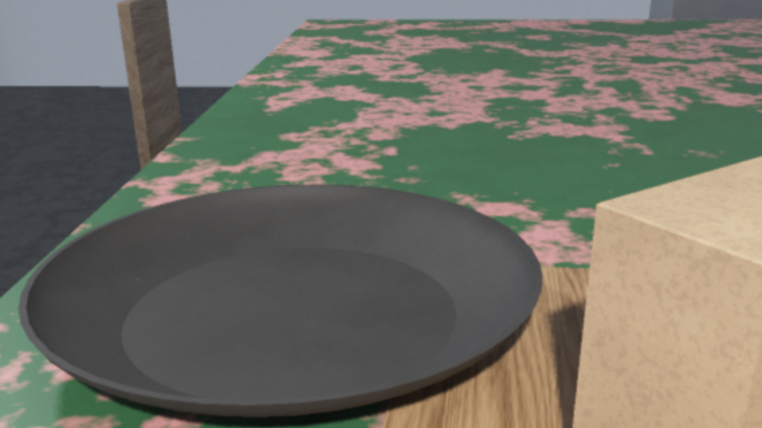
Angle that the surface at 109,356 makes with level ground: 27 deg
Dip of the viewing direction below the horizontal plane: 20 deg
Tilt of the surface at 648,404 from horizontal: 90 deg
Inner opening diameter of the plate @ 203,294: 236 millimeters
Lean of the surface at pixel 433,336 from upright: 90 deg
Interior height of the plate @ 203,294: 26 millimeters
